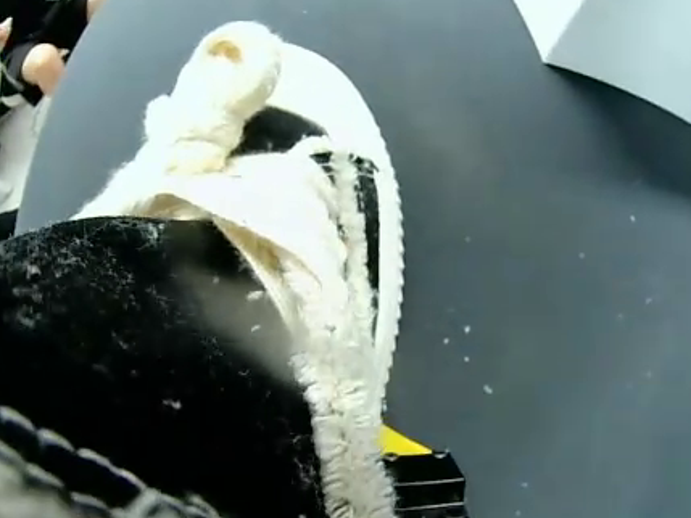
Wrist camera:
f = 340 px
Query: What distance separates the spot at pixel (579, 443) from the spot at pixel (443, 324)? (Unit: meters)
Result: 0.097 metres
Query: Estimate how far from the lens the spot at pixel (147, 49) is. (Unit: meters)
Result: 0.177 metres
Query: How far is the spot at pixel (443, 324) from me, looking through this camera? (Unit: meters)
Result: 0.134 metres
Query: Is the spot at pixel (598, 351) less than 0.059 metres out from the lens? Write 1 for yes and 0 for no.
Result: 0
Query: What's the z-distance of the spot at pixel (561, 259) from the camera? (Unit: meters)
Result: 0.138 metres
